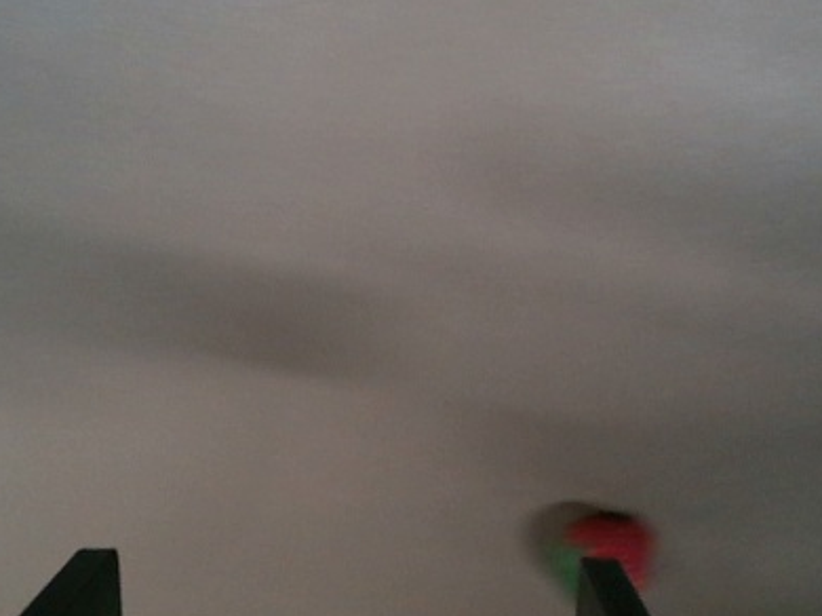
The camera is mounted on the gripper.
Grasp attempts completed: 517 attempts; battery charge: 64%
> My fingers vs the strawberry near (603, 541): how far apart, left to right? [cm] Positive means left.
-7.8
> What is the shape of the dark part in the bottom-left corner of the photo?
It is wedge-shaped, with a slanted left side and a short, flat top.
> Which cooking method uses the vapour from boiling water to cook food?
Steaming
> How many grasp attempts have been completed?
A total of 517 grasp attempts have been completed.
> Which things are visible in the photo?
Red and green object, two gripper tips, greyish surface
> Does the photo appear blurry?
Yes, it does.
> How far to go forward till I'm level with the strawberry near (603, 541)? [cm]
10.8
